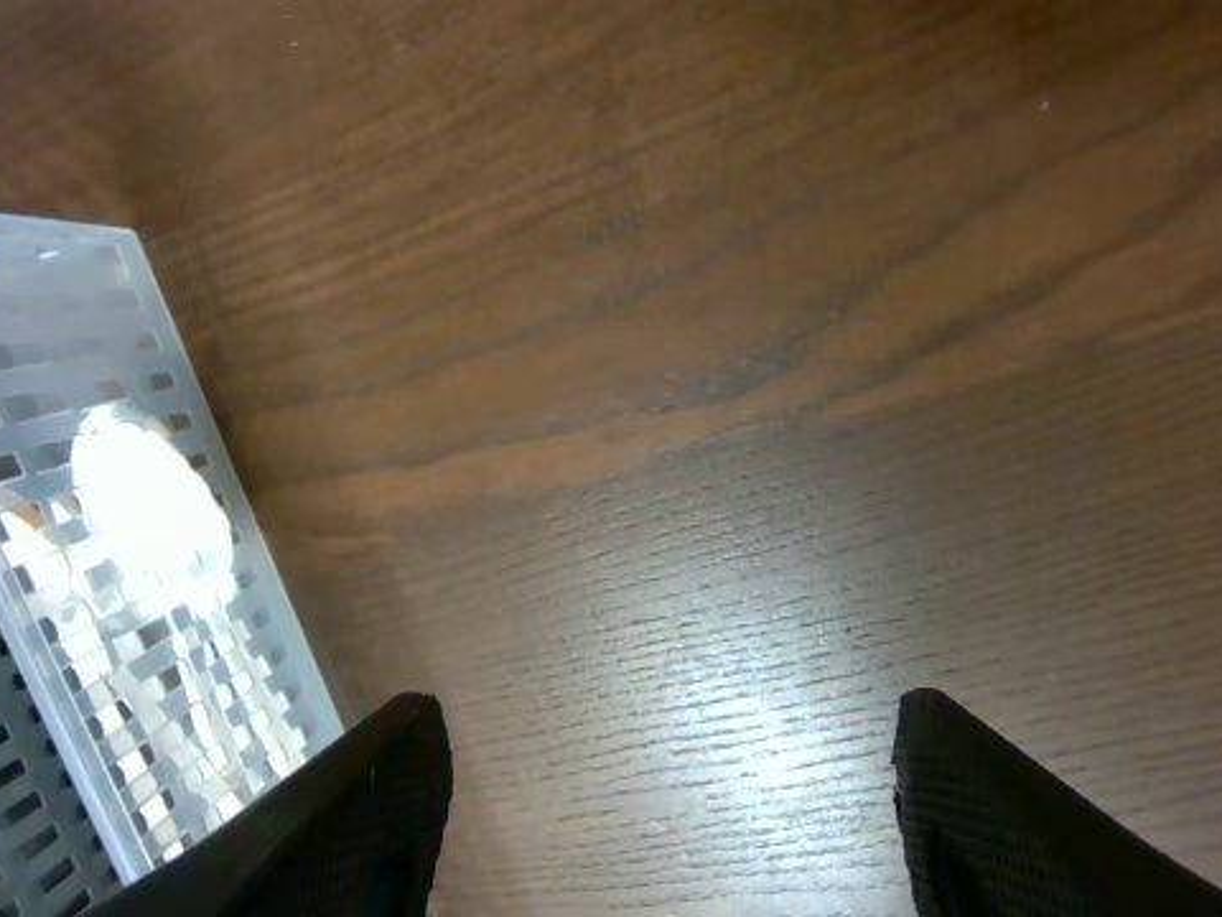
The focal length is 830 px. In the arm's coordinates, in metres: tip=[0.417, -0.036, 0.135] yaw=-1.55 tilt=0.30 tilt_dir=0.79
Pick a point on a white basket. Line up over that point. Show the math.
White basket: at (21, 368)
Going straight down, the gripper lands at: (768, 471)
Error right in the image ~ -0.188 m
Error up in the image ~ 0.031 m
Image right, in the arm's axes = (cos(yaw), sin(yaw)) = (cos(-1.55), sin(-1.55)) = (0.021, -1.000)
Image up, in the arm's axes = (-sin(yaw), cos(yaw)) = (1.000, 0.021)
Move = error right * image right + error up * image up = -0.188 * (0.021, -1.000) + 0.031 * (1.000, 0.021) = (0.027, 0.189) m
New position = tip + move = (0.417, -0.036) + (0.027, 0.189) = (0.444, 0.153) m
Distance to move = sqrt(0.027**2 + 0.189**2) = 0.191 m
Lined up already (within 0.02 m)? 0.191 >= 0.02, so no
